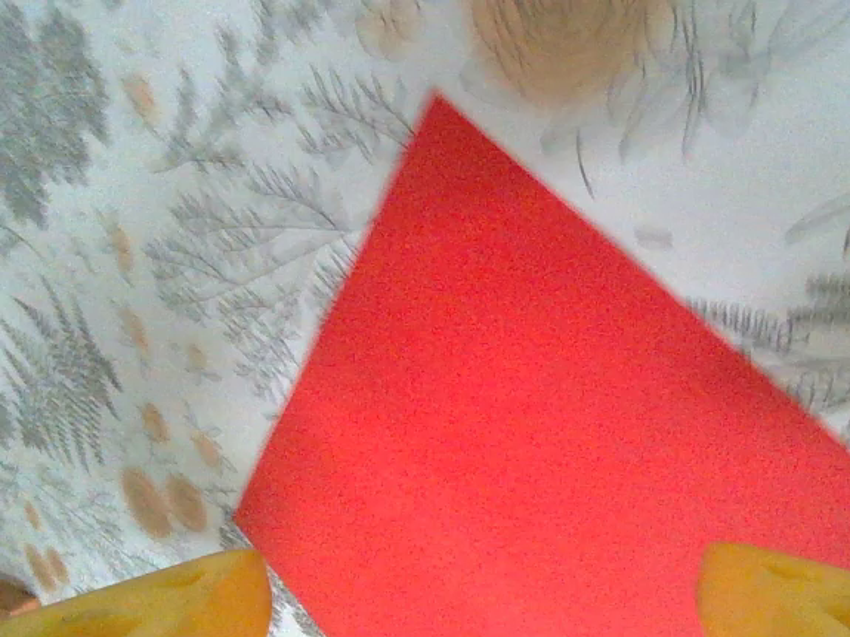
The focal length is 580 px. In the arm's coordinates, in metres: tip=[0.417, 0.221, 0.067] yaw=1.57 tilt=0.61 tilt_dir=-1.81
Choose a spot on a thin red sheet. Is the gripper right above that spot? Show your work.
Thin red sheet: pixel (518, 442)
Spot straight below the gripper: (609, 446)
Gap right in the picture ≈ -0.024 m
Gap up in the picture ≈ -0.005 m
Picture right, in the arm's axes = (cos(yaw), sin(yaw)) = (cos(1.57), sin(1.57)) = (0.001, 1.000)
Picture up, in the arm's axes = (-sin(yaw), cos(yaw)) = (-1.000, 0.001)
Move = gap right × picture right + gap up × picture up = -0.024 × (0.001, 1.000) + (-0.005) × (-1.000, 0.001) = (0.005, -0.024) m
Target = tip + move = (0.417, 0.221) + (0.005, -0.024) = (0.422, 0.197) m
Distance to move = √(0.005² + (-0.024)²) = 0.025 m
Lined up (within 0.02 m)? 0.025 ≥ 0.02, so no
